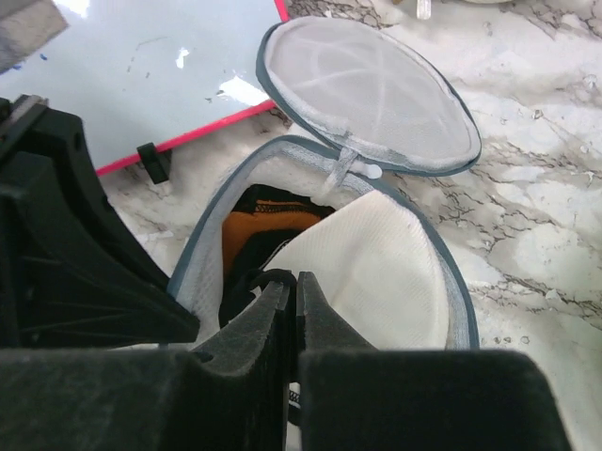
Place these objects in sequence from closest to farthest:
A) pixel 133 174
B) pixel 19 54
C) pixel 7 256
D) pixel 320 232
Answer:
1. pixel 19 54
2. pixel 7 256
3. pixel 320 232
4. pixel 133 174

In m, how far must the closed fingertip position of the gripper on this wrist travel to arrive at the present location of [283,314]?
0.04

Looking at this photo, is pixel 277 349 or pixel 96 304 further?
pixel 96 304

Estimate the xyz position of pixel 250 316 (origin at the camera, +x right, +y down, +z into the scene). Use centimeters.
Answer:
(-1.2, 2.2, 9.9)

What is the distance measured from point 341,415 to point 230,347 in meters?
0.05

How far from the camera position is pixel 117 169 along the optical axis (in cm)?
35.7

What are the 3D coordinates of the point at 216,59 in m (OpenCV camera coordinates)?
(-0.061, -0.121, 0.299)

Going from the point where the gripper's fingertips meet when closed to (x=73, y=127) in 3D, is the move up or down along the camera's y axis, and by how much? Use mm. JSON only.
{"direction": "up", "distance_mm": 58}

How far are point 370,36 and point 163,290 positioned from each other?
20.0 centimetres

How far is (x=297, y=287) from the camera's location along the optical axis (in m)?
0.13

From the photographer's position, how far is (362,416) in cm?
3.1

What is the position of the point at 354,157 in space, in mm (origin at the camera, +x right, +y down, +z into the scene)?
(28, -36, 216)

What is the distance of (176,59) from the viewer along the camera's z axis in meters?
0.30

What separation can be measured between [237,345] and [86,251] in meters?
0.11

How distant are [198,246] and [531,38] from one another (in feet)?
0.96

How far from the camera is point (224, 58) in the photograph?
29.9 cm

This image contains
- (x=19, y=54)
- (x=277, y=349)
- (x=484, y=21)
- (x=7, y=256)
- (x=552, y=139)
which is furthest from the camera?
(x=484, y=21)

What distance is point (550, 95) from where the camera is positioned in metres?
0.30

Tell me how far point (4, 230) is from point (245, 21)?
0.22 meters

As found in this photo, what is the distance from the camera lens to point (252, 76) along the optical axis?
0.30 metres

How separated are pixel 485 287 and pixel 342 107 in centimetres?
16.8

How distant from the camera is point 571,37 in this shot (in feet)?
0.98

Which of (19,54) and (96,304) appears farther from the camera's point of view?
(96,304)

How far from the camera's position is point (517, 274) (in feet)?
0.94

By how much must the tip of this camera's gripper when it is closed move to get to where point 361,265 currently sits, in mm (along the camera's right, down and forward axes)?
(32, 0, 50)

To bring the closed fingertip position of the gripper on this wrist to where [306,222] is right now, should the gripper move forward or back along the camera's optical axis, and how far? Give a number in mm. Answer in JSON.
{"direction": "forward", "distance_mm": 86}

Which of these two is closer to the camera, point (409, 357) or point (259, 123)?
point (409, 357)
